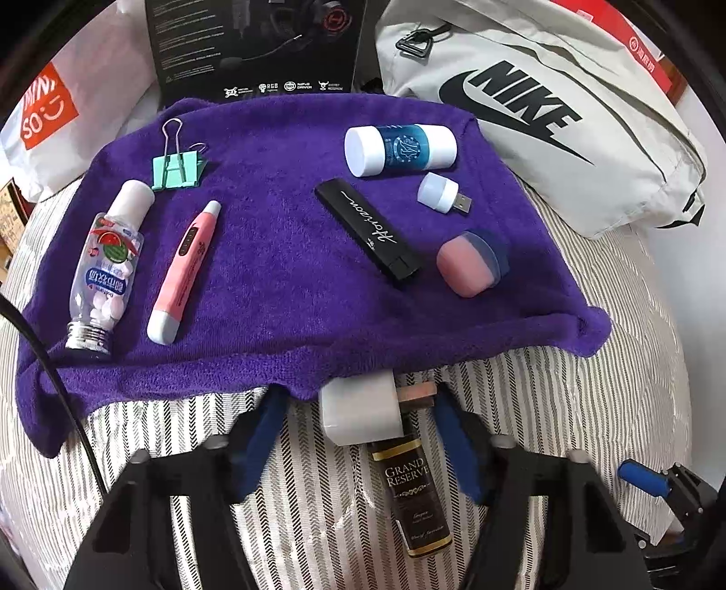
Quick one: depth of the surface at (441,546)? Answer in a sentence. The surface at (441,546) appears at a camera distance of 9.5 cm.
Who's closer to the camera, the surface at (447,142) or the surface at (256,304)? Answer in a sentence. From the camera's viewpoint, the closer of the surface at (447,142) and the surface at (256,304) is the surface at (256,304).
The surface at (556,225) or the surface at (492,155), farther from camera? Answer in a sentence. Looking at the surface at (556,225) and the surface at (492,155), the one further back is the surface at (556,225).
